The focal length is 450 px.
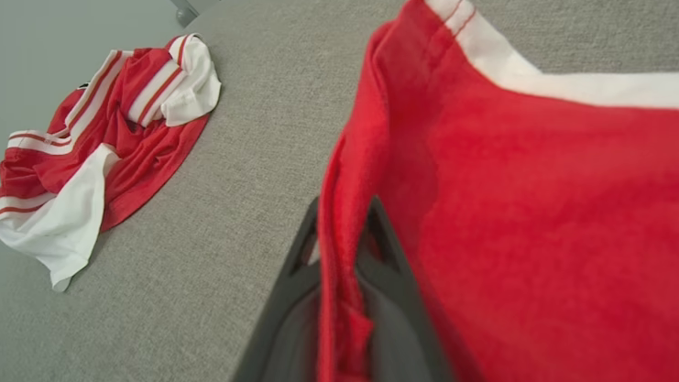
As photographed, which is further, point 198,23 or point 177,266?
point 198,23

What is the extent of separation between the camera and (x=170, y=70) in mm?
330

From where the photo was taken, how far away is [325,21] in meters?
0.323

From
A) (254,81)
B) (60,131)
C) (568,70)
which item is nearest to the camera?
(568,70)

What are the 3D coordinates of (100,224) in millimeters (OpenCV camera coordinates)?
(-177, 25, 332)

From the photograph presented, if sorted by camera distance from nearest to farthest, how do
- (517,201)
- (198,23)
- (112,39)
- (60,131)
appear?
(517,201) → (60,131) → (198,23) → (112,39)

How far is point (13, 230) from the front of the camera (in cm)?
34.5

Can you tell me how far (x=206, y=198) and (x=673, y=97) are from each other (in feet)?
0.770

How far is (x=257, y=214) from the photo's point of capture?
0.799ft

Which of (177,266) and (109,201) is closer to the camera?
(177,266)

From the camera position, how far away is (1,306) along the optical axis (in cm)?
40.4

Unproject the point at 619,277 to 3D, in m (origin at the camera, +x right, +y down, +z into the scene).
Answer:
(0.076, 0.023, 0.125)

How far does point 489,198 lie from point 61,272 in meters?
0.321

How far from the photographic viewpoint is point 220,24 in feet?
1.501

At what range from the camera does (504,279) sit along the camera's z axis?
139 mm

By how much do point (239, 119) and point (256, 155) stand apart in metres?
0.047

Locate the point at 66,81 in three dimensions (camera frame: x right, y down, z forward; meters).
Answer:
(-0.509, -0.204, 0.821)

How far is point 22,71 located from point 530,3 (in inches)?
33.98

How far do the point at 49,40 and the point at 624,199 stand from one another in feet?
3.059

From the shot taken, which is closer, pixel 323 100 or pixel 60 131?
pixel 323 100

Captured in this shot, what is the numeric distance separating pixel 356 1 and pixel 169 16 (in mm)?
754

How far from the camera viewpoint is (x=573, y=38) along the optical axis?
0.192 meters

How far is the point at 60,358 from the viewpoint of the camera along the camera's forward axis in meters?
0.296
